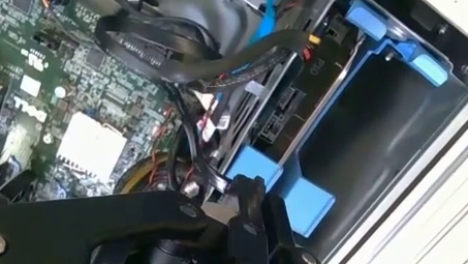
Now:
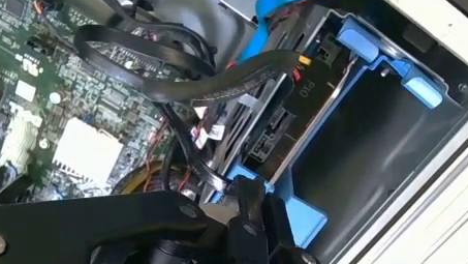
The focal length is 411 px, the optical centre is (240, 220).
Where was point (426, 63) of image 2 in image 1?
[431, 42]
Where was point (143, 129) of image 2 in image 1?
[146, 124]
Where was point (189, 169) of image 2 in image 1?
[193, 164]
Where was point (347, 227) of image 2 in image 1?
[354, 209]
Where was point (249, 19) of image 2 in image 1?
[256, 7]
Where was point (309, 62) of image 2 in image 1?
[318, 41]
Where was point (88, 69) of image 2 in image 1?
[93, 64]
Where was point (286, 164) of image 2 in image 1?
[294, 146]
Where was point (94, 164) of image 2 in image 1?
[98, 158]
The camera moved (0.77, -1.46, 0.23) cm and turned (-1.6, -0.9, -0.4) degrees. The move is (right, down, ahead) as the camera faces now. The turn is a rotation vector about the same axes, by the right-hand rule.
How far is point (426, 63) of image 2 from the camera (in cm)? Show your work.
In image 1: (431, 42)
Lens distortion: small
With the camera's turn undone = (431, 42) rotated by (1.6, 0.9, 0.4) degrees = (443, 28)
Disparity in y = 28 - 63 = -35 px
Pixels from centre = 28 - 220 = -192 px
Depth = (focal length * move down - pixels from centre * move ahead) / disparity = (411 * (-1.46) - (-192) * 0.23) / (-35) = (-600.06 - (-44.16)) / (-35) = -555.9 / (-35) = 15.9 cm
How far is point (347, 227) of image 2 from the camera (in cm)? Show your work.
In image 1: (354, 209)
Lens distortion: small
With the camera's turn undone = (354, 209) rotated by (1.6, 0.9, 0.4) degrees = (361, 198)
Disparity in y = 198 - 227 = -29 px
Pixels from centre = 198 - 220 = -22 px
Depth = (focal length * move down - pixels from centre * move ahead) / disparity = (411 * (-1.46) - (-22) * 0.23) / (-29) = (-600.06 - (-5.06)) / (-29) = -595 / (-29) = 20.5 cm
